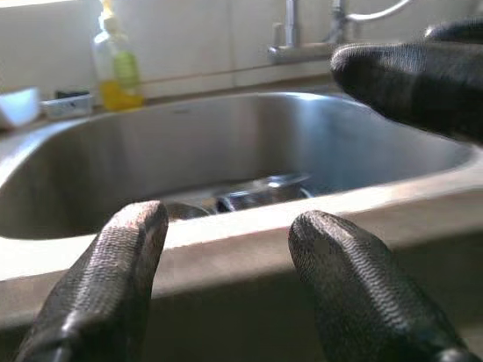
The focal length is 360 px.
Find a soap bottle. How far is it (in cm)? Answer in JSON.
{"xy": [112, 55], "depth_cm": 59.8}
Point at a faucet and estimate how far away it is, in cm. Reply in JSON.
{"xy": [286, 51], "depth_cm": 59.7}
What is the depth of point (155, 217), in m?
0.10
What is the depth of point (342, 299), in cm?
7.3
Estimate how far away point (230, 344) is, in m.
0.18
